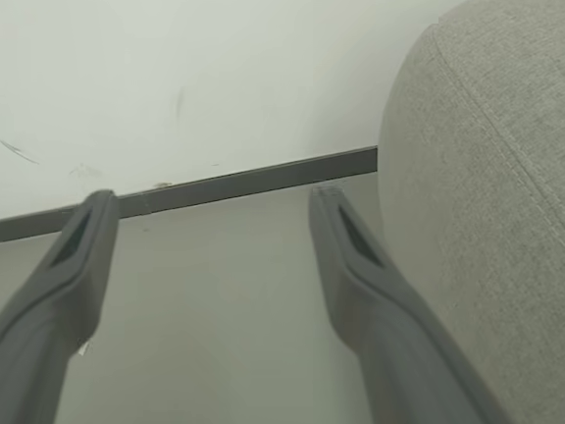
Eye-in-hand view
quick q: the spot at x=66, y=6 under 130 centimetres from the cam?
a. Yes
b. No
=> a
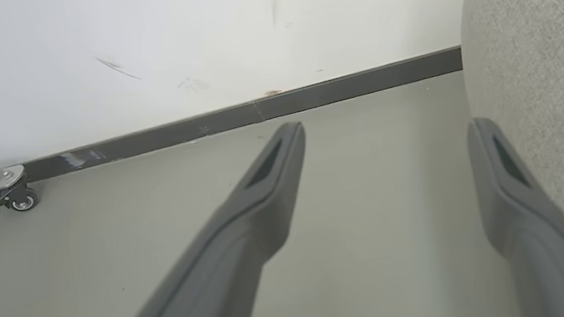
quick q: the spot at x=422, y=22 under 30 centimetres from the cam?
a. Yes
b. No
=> b
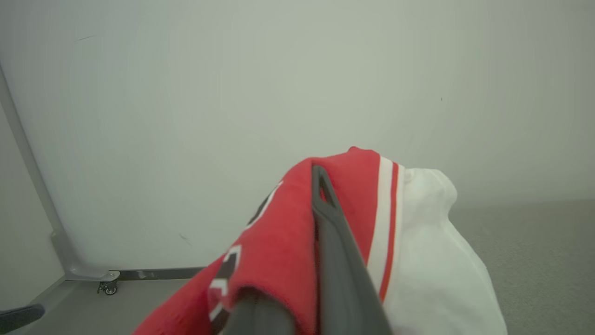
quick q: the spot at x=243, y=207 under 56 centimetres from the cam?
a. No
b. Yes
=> a
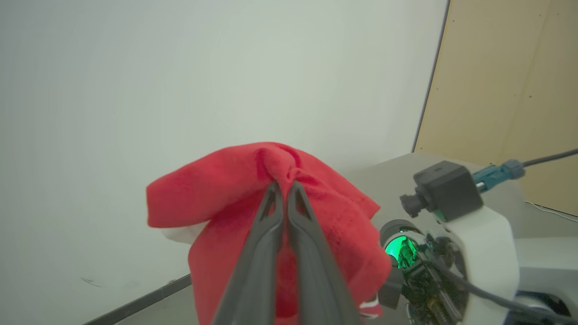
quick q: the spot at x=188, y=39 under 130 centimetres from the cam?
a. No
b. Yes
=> b
